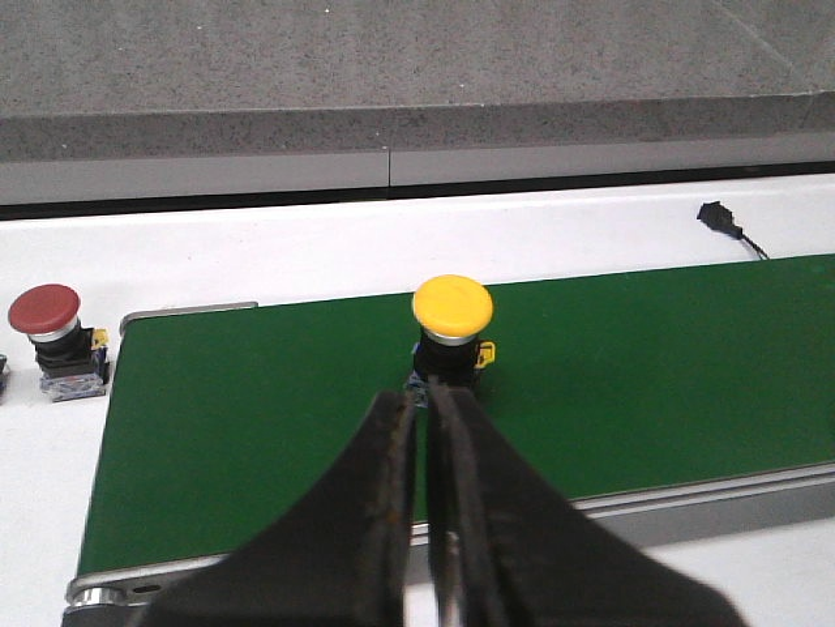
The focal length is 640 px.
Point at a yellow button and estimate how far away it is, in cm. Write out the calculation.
Location: (450, 306)
Edge pixels: (414, 299), (492, 312)
Apparent span = sqrt((492 - 414)^2 + (312 - 299)^2) = 79 px
Physical span ≈ 3.8 cm
Distance from the camera = focal length * physical span / apparent span = 640 * 3.8 / 79 = 30.8 cm
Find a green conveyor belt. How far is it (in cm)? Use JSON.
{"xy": [659, 378], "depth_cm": 36.6}
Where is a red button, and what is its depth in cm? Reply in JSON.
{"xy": [47, 307], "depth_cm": 37.8}
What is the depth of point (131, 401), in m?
0.34
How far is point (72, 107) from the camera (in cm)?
48.9
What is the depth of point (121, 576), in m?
0.28
